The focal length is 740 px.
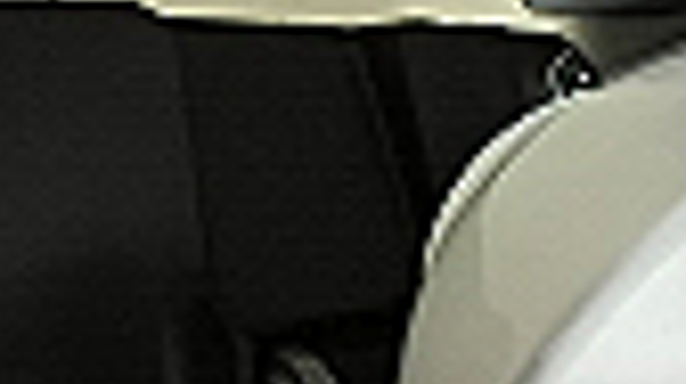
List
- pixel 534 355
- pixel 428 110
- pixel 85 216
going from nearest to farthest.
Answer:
pixel 534 355 → pixel 85 216 → pixel 428 110

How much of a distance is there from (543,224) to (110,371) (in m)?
0.326

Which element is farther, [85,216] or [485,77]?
[485,77]

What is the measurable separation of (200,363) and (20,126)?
0.179 metres

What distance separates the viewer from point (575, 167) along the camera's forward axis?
0.166 metres

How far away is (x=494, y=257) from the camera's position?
169 mm

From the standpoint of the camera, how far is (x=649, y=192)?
0.145m

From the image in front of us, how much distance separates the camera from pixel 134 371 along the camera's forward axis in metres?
0.425

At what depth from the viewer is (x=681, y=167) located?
0.469 ft

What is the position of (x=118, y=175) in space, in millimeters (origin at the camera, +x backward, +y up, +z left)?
(-454, 10, 140)

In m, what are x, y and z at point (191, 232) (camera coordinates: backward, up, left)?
(-0.460, -0.025, 0.094)

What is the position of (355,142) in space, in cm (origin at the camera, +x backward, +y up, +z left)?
(-59.1, 3.9, -0.9)

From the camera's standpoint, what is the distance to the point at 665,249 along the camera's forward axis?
0.135m

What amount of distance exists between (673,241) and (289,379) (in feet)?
0.980

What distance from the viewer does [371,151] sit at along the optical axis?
0.595m

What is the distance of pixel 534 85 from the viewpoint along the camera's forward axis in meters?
0.663

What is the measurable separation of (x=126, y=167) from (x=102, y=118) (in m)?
0.035

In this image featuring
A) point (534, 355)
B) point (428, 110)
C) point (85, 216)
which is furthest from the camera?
point (428, 110)

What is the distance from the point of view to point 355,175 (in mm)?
581

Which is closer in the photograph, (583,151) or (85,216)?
(583,151)

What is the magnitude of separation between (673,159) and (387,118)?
1.512 feet

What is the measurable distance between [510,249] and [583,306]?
0.031 meters
